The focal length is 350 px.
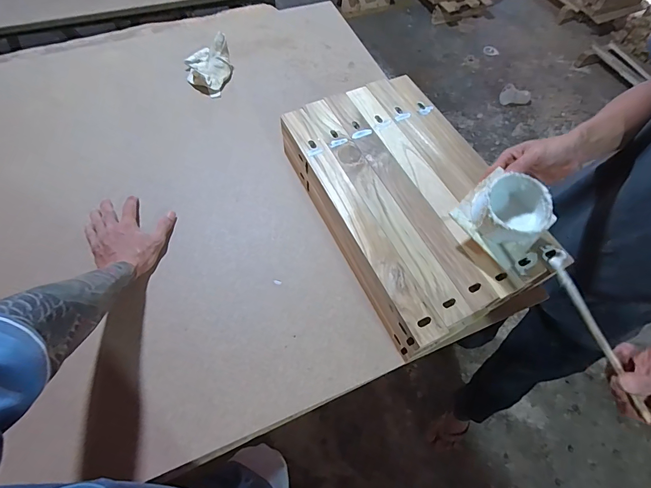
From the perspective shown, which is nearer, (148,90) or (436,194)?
(436,194)

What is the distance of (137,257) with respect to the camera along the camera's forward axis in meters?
0.547

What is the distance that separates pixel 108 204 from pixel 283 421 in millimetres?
473

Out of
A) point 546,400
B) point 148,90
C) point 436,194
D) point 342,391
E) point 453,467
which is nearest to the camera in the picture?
point 342,391

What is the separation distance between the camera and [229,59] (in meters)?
0.796

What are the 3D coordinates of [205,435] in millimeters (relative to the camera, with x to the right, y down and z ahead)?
(-160, 255, 464)

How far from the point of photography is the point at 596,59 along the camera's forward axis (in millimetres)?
2173

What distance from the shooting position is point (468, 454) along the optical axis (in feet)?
4.047

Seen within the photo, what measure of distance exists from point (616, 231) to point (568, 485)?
3.796 feet

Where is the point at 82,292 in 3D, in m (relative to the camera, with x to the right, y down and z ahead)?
(-0.255, 0.051, 0.366)

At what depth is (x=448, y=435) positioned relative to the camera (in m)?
1.252

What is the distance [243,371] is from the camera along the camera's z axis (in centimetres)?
50.4

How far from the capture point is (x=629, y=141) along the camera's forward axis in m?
0.541

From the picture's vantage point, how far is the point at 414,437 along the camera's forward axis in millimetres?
1265

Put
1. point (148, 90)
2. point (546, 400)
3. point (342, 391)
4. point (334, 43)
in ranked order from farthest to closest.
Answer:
point (546, 400)
point (334, 43)
point (148, 90)
point (342, 391)

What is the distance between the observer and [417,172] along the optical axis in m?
0.576

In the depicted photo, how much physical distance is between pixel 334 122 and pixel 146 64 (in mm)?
480

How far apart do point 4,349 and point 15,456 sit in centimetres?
31.9

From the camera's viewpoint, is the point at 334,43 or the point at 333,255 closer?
the point at 333,255

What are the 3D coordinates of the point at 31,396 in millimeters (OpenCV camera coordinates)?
(-223, 116, 265)

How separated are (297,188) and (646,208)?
1.783ft

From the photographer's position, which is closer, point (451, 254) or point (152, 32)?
point (451, 254)

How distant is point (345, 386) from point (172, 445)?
240mm
